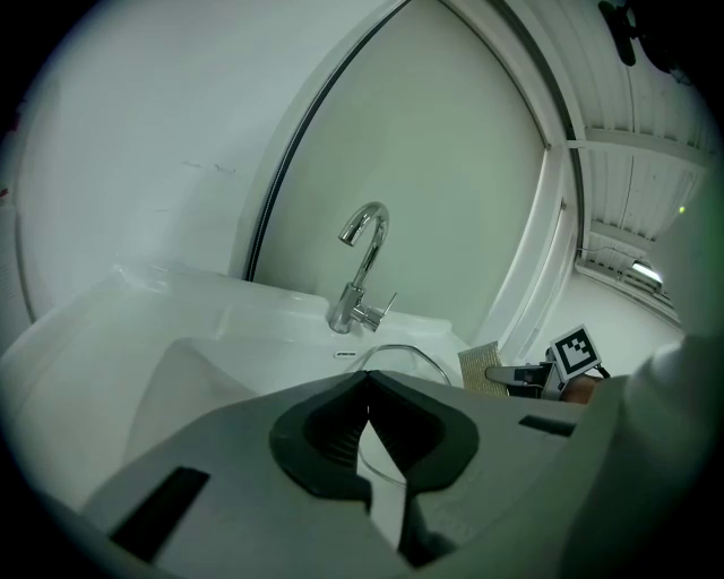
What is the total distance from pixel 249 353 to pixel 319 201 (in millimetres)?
415

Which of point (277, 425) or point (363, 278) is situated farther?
point (363, 278)

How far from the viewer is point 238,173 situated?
23.2cm

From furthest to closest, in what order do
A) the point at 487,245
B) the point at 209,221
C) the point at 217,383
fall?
the point at 487,245, the point at 209,221, the point at 217,383

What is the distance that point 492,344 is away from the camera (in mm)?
279

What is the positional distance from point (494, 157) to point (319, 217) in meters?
1.025

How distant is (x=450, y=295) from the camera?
875 mm

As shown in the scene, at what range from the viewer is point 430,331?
0.607m

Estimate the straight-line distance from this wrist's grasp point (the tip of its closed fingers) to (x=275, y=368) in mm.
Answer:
250

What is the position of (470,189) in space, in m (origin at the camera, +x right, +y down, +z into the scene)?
(0.502, -0.472, 0.667)

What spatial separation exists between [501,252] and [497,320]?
56.0 centimetres

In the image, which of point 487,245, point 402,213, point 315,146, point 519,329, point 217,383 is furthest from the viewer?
point 519,329

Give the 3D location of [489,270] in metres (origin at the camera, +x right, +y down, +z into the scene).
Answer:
(0.832, -0.119, 0.987)

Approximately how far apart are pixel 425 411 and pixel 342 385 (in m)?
0.045

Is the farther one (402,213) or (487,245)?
(487,245)

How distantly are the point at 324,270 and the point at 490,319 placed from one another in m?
1.404

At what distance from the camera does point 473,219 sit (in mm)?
749

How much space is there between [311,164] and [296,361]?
1.618ft

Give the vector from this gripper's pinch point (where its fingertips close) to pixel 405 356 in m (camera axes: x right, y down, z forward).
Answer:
(0.103, 0.130, 0.324)

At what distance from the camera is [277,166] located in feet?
1.211

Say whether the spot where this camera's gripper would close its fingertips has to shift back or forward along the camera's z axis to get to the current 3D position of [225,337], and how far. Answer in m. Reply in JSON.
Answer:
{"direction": "forward", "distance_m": 0.111}

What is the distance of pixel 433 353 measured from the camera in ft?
1.597

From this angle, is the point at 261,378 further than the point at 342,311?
No

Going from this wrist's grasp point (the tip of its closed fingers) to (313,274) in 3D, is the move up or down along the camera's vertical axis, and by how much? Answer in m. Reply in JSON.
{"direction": "up", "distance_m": 0.098}

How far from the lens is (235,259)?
1.003 feet

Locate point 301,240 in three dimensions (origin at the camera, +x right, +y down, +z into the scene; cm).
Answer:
(-18.0, -14.0, 46.6)

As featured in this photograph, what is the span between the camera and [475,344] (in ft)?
4.204
